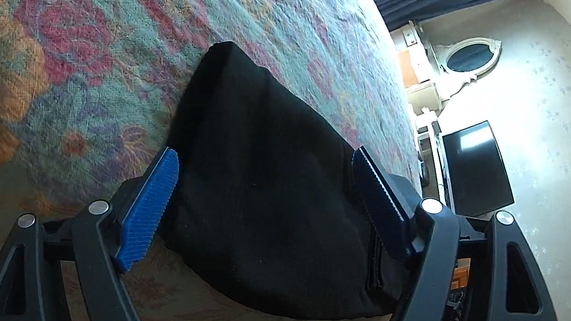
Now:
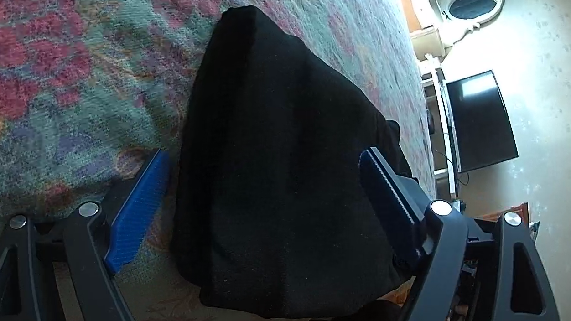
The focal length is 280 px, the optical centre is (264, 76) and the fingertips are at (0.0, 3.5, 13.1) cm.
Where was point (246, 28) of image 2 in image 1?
[222, 57]
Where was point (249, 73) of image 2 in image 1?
[220, 89]
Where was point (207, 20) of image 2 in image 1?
[197, 50]
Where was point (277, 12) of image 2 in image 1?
[257, 52]
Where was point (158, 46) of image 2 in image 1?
[159, 63]
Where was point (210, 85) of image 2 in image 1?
[197, 96]
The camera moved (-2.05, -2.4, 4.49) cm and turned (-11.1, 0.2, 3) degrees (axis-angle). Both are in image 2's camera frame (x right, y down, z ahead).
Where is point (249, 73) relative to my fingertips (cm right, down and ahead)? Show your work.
Same point in image 1: (220, 89)
Lens distortion: small
With the camera's turn undone = (220, 89) rotated by (11.1, -0.2, -3) degrees = (218, 37)
Disparity in y = 37 - 73 = -36 px
Pixels from centre = 37 - 76 = -39 px
Depth = (focal length × move down - pixels from centre × move ahead) / disparity = (280 × (-2.4) - (-39) × 4.49) / (-36) = (-672 - (-175.11)) / (-36) = -496.89 / (-36) = 13.8 cm
Right of the camera = (x - centre x) × depth / focal length = (249 - 264) × 13.8 / 280 = -0.7 cm
Down from the camera = (y - centre y) × depth / focal length = (73 - 76) × 13.8 / 280 = -0.1 cm
From the fingertips = (right, down, depth) - fingertips = (-0.7, -0.1, 13.8) - (0.0, 3.5, 13.1) = (-0.7, -3.6, 0.7) cm
Between the fingers? no
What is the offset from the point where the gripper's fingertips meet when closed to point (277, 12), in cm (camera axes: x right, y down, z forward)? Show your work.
Same point in image 1: (257, 52)
Lens distortion: small
With the camera's turn undone = (257, 52) rotated by (11.1, -0.2, -3) degrees = (253, -4)
Disparity in x = 253 - 277 = -24 px
Pixels from centre = 253 - 264 = -11 px
Depth = (focal length × move right - pixels from centre × move ahead) / disparity = (280 × (-2.05) - (-11) × 4.49) / (-24) = (-574 - (-49.39)) / (-24) = -524.61 / (-24) = 21.9 cm
Right of the camera = (x - centre x) × depth / focal length = (277 - 264) × 21.9 / 280 = 1.0 cm
Down from the camera = (y - centre y) × depth / focal length = (12 - 76) × 21.9 / 280 = -5.0 cm
From the fingertips = (right, down, depth) - fingertips = (1.0, -5.0, 21.9) - (0.0, 3.5, 13.1) = (1.0, -8.5, 8.8) cm
Between the fingers? no
